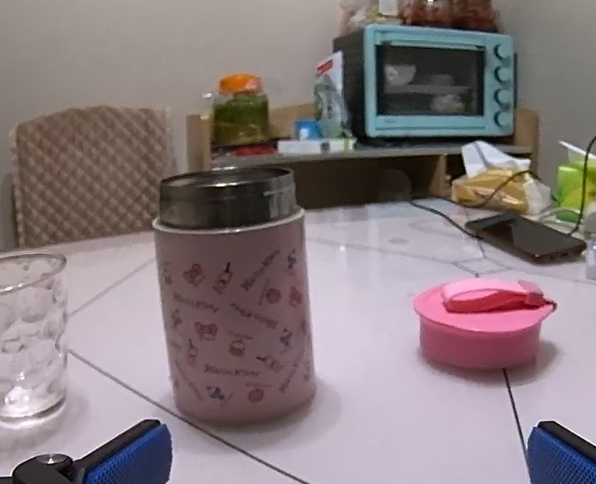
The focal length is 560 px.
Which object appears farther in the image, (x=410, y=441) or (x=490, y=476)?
(x=410, y=441)

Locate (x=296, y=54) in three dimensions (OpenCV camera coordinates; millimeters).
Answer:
(-12, -540, 1562)

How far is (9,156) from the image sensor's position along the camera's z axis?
1415 millimetres

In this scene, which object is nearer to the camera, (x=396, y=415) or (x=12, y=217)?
(x=396, y=415)

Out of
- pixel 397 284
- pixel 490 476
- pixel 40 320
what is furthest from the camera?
pixel 397 284

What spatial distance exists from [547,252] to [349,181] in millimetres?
1010

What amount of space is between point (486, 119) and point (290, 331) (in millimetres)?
1322

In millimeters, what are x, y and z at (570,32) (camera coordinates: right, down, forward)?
(662, -537, 1211)

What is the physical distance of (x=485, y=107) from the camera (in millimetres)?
1447

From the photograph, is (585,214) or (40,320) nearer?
(40,320)

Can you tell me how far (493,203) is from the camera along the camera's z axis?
828 millimetres

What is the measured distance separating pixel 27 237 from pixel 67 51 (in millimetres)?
520

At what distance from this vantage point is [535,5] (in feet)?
4.322

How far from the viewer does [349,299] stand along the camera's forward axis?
1.604 feet

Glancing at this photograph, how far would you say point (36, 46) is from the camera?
137.2 cm

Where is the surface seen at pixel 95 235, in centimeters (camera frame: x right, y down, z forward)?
(-51.8, -2.3, 137.0)

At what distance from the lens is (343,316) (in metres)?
0.451

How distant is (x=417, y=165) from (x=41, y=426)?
1.267m

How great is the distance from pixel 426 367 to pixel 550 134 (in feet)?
3.965

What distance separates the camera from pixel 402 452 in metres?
0.265

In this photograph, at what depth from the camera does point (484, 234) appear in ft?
2.122

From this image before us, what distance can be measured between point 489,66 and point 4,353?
1.428 metres

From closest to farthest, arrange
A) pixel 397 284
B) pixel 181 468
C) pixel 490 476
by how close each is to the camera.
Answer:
pixel 490 476 < pixel 181 468 < pixel 397 284
